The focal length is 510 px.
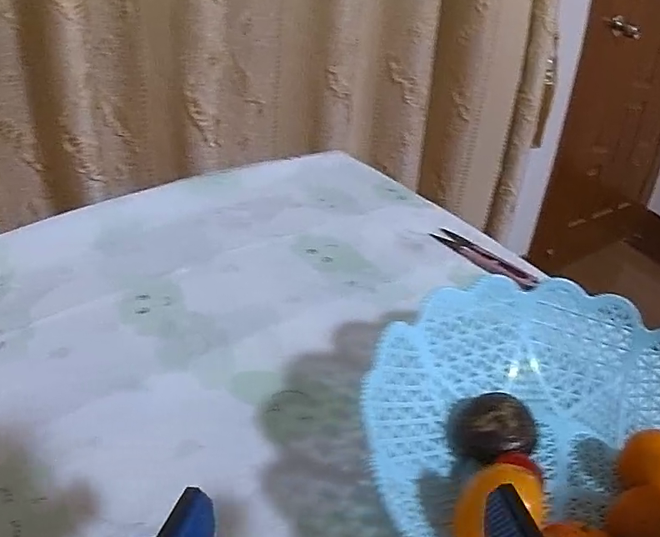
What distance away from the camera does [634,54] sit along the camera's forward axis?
54.09 inches

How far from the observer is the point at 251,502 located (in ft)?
0.694

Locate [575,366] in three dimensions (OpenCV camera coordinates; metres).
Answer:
(0.141, 0.052, 0.267)

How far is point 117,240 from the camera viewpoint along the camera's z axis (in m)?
0.390

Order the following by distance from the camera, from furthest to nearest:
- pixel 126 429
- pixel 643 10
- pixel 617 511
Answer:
1. pixel 643 10
2. pixel 126 429
3. pixel 617 511

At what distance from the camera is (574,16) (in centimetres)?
112.8

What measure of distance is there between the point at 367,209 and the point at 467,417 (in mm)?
253

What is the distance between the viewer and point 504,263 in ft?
1.274

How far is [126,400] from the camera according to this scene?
0.258 m

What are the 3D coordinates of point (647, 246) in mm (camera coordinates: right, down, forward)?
(1455, -162, 2058)

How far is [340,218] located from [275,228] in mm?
57

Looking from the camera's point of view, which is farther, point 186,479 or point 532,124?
point 532,124

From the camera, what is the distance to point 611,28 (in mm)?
1243

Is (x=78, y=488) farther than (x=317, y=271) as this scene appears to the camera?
No

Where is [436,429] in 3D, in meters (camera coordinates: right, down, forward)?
(0.051, 0.076, 0.234)

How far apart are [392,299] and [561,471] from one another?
0.159m

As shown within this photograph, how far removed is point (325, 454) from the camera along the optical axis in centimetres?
23.7

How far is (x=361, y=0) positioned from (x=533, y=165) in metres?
0.826

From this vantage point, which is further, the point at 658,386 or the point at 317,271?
the point at 317,271

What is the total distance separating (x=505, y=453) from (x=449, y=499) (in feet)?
0.111

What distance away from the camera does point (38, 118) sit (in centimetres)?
54.9

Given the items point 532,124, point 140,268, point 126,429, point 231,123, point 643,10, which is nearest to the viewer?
point 126,429

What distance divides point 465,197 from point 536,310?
2.289ft
